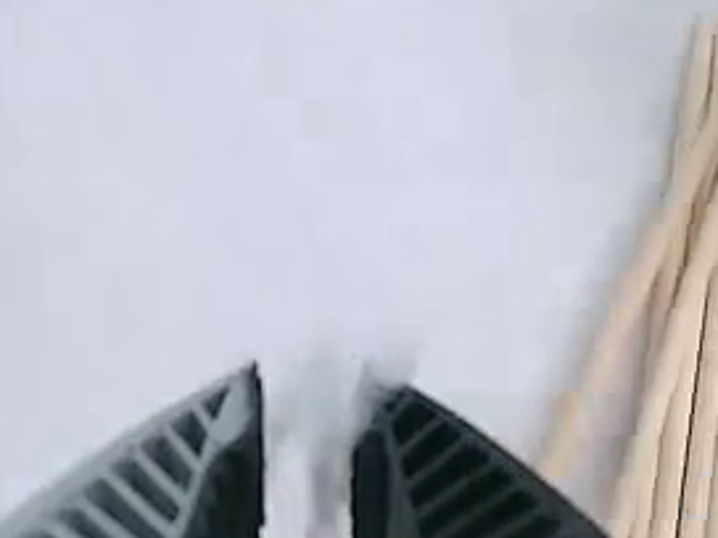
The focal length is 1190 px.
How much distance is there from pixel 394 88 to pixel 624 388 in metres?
0.089

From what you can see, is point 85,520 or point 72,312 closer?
point 85,520

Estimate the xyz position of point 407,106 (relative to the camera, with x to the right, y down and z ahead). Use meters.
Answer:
(0.012, -0.039, 0.287)

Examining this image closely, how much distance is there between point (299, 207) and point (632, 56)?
0.088 m

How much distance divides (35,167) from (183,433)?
184mm

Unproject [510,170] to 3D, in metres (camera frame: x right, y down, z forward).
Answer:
(0.036, -0.024, 0.283)

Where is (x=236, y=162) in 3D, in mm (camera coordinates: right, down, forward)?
(-30, -26, 287)

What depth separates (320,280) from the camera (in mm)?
282

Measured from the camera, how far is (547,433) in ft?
0.901

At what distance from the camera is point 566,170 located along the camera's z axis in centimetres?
28.3

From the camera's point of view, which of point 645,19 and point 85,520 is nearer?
point 85,520

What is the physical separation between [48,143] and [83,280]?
3.6 cm

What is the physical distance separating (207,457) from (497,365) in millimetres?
168

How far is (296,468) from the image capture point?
10.90 inches

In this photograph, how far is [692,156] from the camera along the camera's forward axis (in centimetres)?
28.1

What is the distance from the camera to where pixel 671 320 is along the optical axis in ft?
0.903

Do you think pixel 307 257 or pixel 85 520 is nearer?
pixel 85 520

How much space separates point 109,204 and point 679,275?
13.6 cm

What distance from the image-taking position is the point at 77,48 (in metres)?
0.293

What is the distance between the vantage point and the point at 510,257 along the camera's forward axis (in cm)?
28.0

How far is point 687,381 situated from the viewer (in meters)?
0.273
